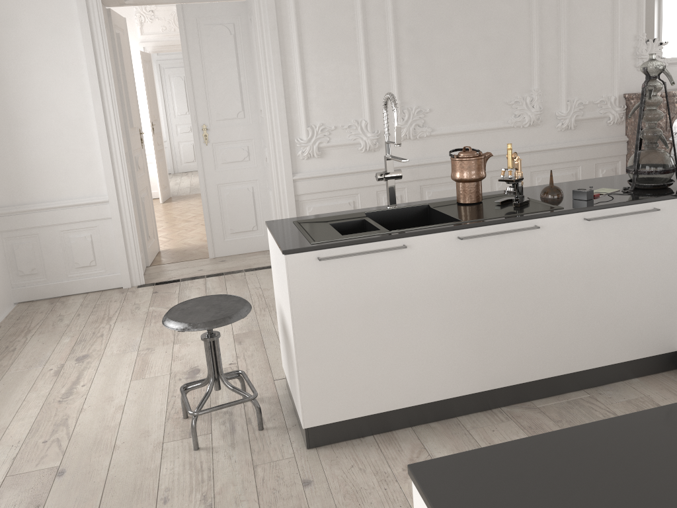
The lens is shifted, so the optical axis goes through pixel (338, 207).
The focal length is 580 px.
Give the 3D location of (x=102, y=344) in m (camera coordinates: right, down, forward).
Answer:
(-1.56, 0.90, 3.85)

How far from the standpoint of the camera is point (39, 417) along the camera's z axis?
2976 mm

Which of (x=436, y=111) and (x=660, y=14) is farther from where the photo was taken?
(x=660, y=14)

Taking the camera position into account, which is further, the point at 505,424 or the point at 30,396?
the point at 30,396

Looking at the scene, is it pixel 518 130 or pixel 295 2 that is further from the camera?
pixel 518 130

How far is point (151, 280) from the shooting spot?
5221 mm

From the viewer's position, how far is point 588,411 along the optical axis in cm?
260

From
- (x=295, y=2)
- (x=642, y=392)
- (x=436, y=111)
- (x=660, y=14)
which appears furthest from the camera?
(x=660, y=14)

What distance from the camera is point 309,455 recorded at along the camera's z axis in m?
2.46

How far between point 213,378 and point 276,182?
108 inches

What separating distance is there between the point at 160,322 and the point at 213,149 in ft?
6.58

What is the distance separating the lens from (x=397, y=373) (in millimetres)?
2535

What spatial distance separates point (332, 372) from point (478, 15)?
13.3 feet

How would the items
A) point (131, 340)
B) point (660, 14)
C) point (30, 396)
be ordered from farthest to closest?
point (660, 14) → point (131, 340) → point (30, 396)

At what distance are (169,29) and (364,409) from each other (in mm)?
8625

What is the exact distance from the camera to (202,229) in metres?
7.17

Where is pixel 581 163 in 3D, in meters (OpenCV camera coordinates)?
(2.46, -0.44, 5.91)

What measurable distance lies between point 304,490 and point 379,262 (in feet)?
3.05

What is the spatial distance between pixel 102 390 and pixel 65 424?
332mm

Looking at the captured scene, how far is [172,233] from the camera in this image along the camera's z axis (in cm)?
709

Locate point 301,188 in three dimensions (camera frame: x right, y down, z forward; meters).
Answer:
(-0.34, -0.17, 5.27)

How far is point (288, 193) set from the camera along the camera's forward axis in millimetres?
5234

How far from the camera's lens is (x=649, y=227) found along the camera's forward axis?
2.71 meters
